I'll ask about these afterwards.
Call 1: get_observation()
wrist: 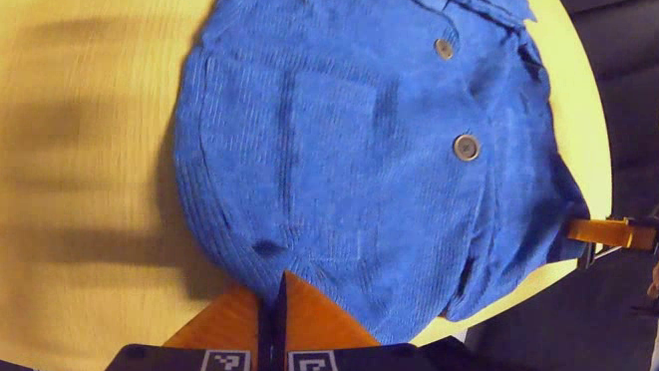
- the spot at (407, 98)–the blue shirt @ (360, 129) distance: 58 millimeters
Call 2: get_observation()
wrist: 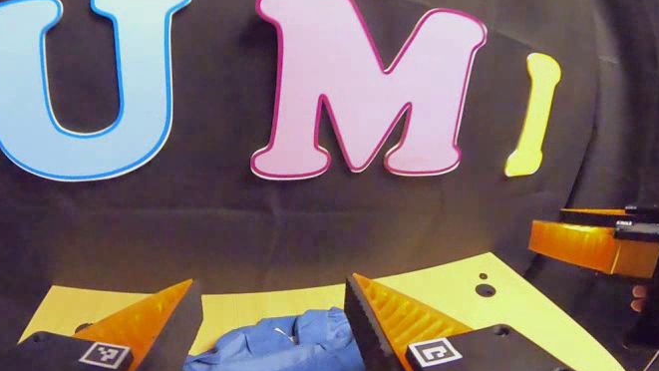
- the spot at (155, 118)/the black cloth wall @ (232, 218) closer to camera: the spot at (155, 118)
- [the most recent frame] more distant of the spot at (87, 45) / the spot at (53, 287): the spot at (53, 287)
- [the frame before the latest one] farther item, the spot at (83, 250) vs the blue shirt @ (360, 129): the blue shirt @ (360, 129)
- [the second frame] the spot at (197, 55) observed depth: 407 millimeters
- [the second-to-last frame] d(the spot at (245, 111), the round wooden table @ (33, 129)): 130 millimeters
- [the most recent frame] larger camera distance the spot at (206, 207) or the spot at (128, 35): the spot at (206, 207)
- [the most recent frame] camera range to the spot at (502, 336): 80 millimeters
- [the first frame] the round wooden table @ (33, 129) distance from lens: 119 millimeters
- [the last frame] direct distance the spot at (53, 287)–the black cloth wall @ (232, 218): 520 millimeters
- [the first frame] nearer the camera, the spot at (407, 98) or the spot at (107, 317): the spot at (107, 317)
